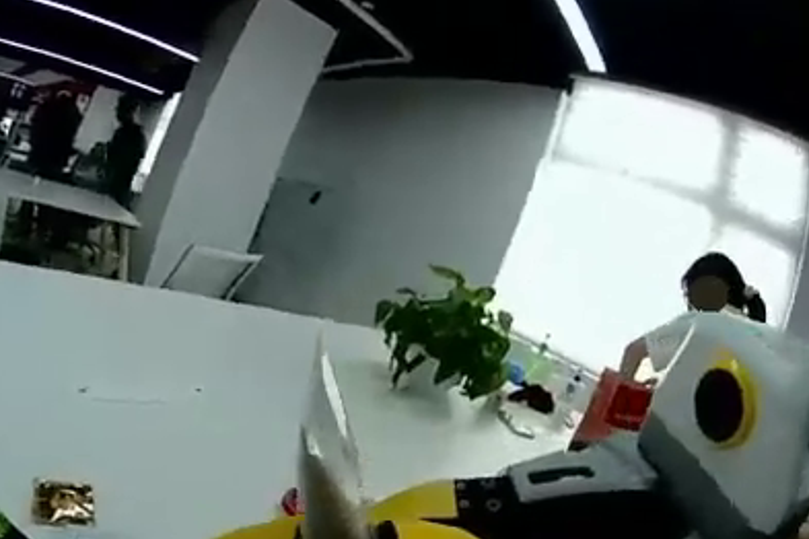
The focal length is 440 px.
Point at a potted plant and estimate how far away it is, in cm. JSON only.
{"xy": [453, 332], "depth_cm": 102.7}
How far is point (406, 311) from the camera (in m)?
1.121
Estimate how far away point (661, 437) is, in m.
0.126
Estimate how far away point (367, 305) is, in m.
3.227
